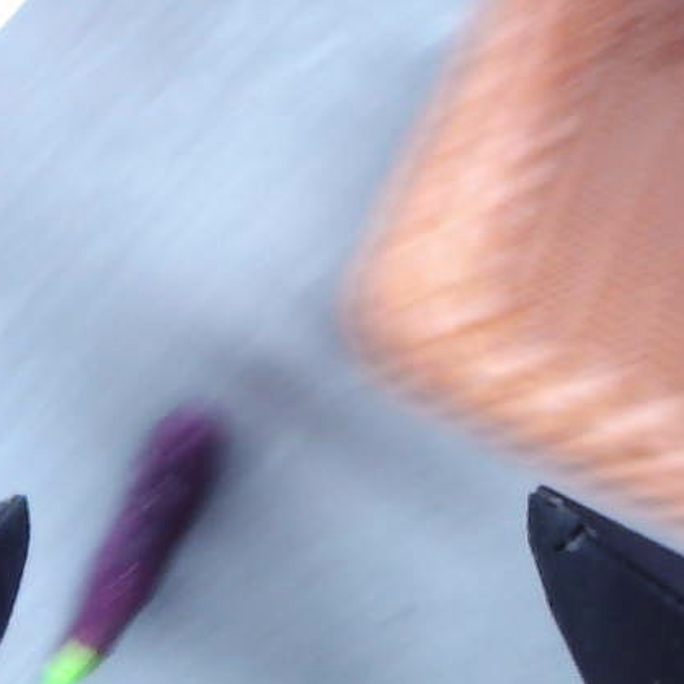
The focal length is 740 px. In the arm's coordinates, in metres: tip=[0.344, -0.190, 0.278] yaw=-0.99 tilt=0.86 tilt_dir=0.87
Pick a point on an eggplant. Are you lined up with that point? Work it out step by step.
Eggplant: pixel (144, 544)
Where the gripper would land, going straight down: (455, 648)
Gap right in the image ≈ -0.150 m
Gap up in the image ≈ 0.053 m
Image right, in the arm's axes = (cos(yaw), sin(yaw)) = (cos(-0.99), sin(-0.99)) = (0.549, -0.836)
Image up, in the arm's axes = (-sin(yaw), cos(yaw)) = (0.836, 0.549)
Move = gap right × image right + gap up × image up = -0.150 × (0.549, -0.836) + 0.053 × (0.836, 0.549) = (-0.038, 0.154) m
Target = tip + move = (0.344, -0.190) + (-0.038, 0.154) = (0.306, -0.036) m
Distance to move = √((-0.038)² + 0.154²) = 0.159 m
Lined up (within 0.02 m)? 0.159 ≥ 0.02, so no
